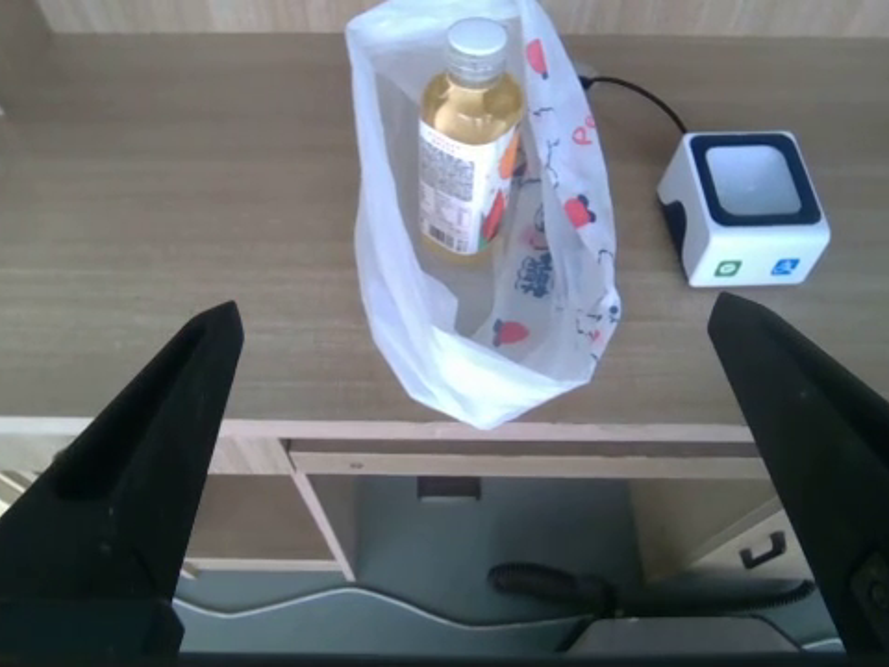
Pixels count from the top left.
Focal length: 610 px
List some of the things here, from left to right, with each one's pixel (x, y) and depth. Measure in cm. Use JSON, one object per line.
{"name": "clear juice bottle", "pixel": [471, 115], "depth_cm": 38.5}
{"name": "white plastic bag", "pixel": [550, 310], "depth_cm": 46.3}

